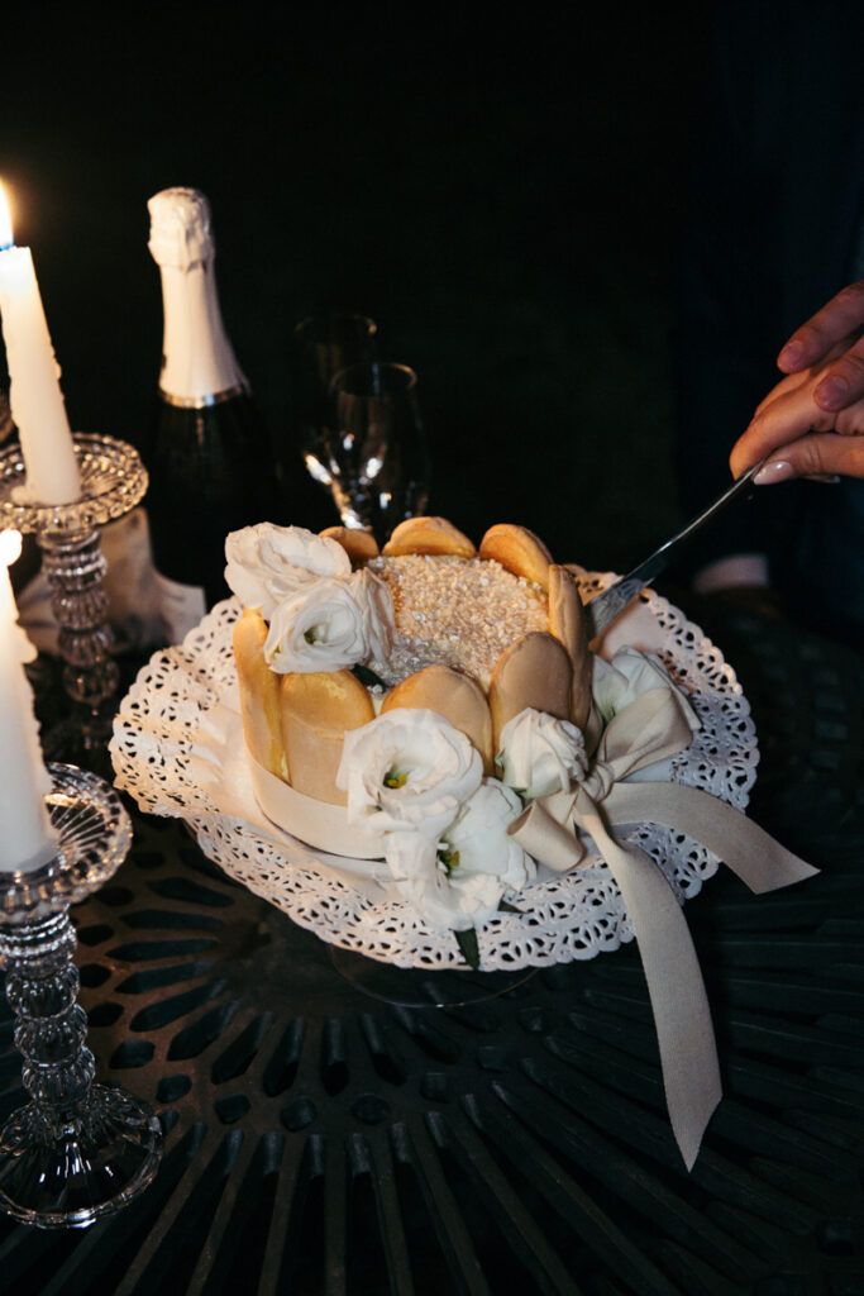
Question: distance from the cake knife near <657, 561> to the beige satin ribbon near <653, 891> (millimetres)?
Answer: The direct distance between the cake knife near <657, 561> and the beige satin ribbon near <653, 891> works out to 208 mm.

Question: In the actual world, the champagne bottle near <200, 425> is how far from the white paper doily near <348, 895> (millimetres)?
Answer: The straight-line distance between the champagne bottle near <200, 425> and the white paper doily near <348, 895> is 468 mm.

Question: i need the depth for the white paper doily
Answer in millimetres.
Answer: Seen from the camera, the white paper doily lies at a depth of 985 mm.

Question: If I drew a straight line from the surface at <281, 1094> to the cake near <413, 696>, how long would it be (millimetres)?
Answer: The Euclidean distance from the surface at <281, 1094> to the cake near <413, 696> measures 221 mm.

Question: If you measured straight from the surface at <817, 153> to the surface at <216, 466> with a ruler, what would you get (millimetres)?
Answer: The actual distance between the surface at <817, 153> and the surface at <216, 466> is close to 579 mm.

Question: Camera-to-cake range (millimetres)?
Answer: In this image, the depth of the cake is roughly 920 mm.

